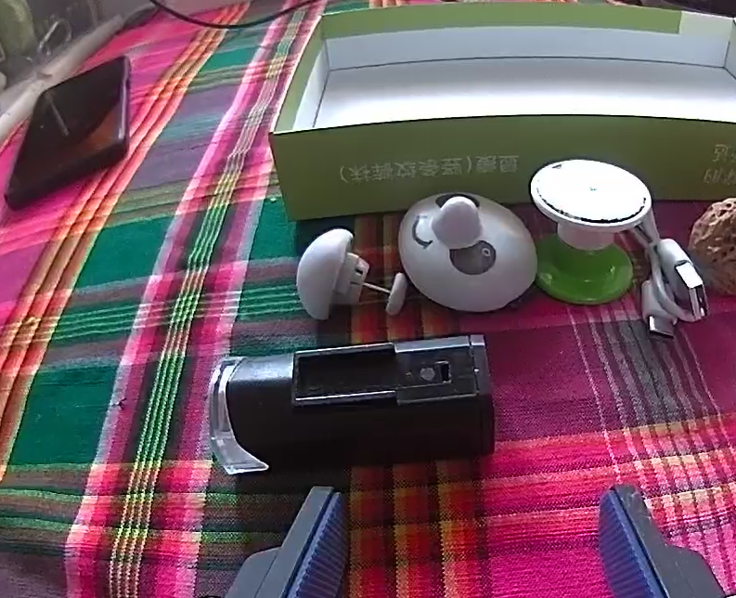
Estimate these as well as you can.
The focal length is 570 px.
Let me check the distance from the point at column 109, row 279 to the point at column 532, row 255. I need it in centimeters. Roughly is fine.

15 cm.

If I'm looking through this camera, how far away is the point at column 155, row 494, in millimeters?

136 mm.

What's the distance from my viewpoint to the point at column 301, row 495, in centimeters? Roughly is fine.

13 cm.

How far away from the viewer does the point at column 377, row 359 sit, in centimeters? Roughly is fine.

13 cm.

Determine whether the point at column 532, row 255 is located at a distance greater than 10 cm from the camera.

Yes.

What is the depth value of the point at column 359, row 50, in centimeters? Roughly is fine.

30 cm.

